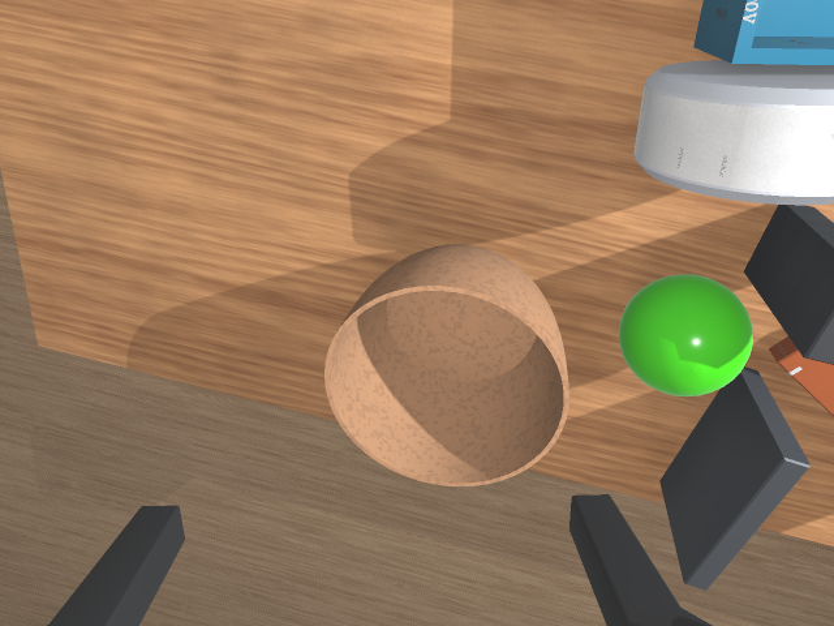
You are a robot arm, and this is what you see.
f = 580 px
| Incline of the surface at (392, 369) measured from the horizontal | 73 deg |
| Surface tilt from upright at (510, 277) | 6 deg |
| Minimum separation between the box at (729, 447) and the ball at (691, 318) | 2.0 centimetres |
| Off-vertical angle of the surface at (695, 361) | 82 deg |
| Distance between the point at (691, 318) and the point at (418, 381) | 14.8 centimetres |
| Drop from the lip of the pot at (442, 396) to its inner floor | 6.9 centimetres |
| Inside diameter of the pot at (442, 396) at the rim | 10.4 centimetres |
